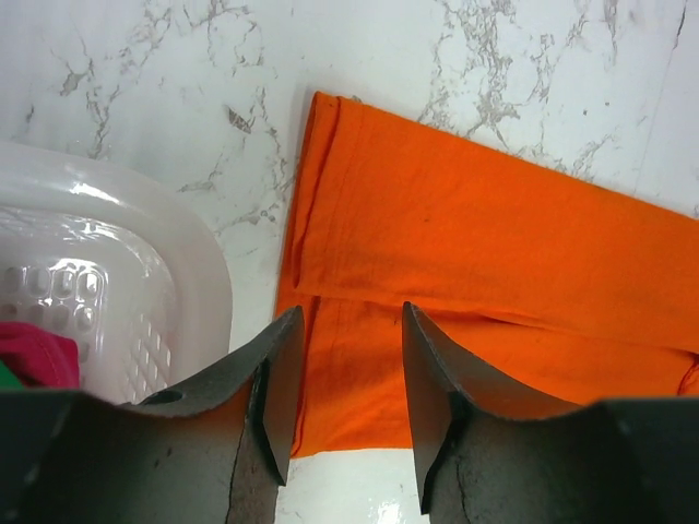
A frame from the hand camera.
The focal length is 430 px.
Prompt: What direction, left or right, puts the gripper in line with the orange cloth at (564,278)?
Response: right

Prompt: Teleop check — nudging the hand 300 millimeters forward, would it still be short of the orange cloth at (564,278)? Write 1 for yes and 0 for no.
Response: 0

